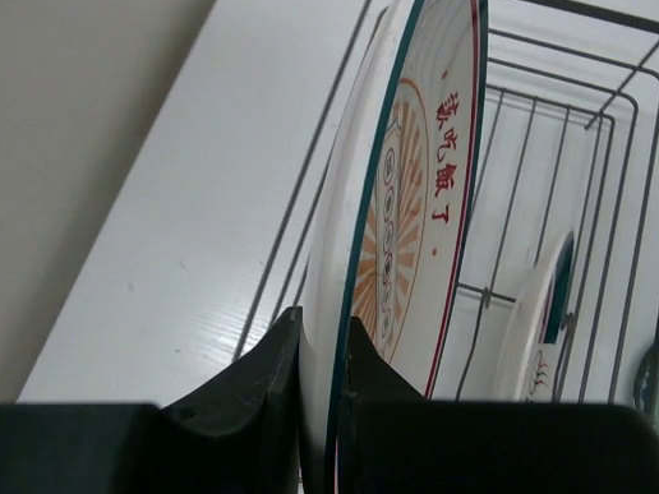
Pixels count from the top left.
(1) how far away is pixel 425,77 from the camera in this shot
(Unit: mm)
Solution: The depth is 173 mm.
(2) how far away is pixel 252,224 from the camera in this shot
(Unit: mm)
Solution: The depth is 453 mm.
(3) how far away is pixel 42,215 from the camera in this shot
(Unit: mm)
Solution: The depth is 414 mm.
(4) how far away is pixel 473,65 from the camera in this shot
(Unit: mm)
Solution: The depth is 198 mm.
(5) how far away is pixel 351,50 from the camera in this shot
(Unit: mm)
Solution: The depth is 501 mm.
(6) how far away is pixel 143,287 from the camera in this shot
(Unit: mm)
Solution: The depth is 441 mm.
